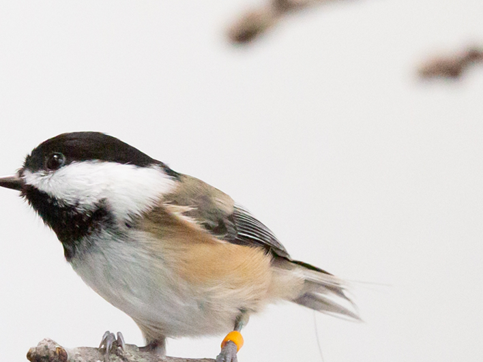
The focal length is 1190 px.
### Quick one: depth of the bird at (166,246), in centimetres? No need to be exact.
Roughly 34 cm.

